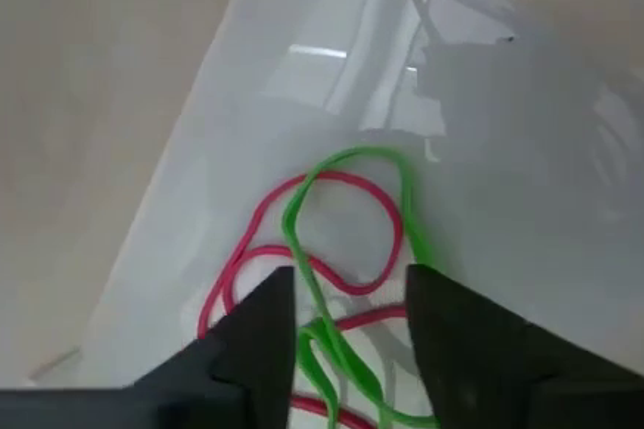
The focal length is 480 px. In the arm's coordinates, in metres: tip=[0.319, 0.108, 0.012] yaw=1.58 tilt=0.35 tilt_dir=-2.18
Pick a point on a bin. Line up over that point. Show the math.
Bin: at (535, 133)
Where the gripper would land: (361, 257)
Offset right in the image ≈ 0.040 m
Offset up in the image ≈ 0.034 m
Image right, in the arm's axes = (cos(yaw), sin(yaw)) = (cos(1.58), sin(1.58)) = (-0.009, 1.000)
Image up, in the arm's axes = (-sin(yaw), cos(yaw)) = (-1.000, -0.009)
Move = offset right × image right + offset up × image up = 0.040 × (-0.009, 1.000) + 0.034 × (-1.000, -0.009) = (-0.034, 0.040) m
Target = tip + move = (0.319, 0.108) + (-0.034, 0.040) = (0.285, 0.148) m
Distance to move = √((-0.034)² + 0.040²) = 0.052 m
Lined up before the move (within 0.02 m)? 0.052 ≥ 0.02, so no
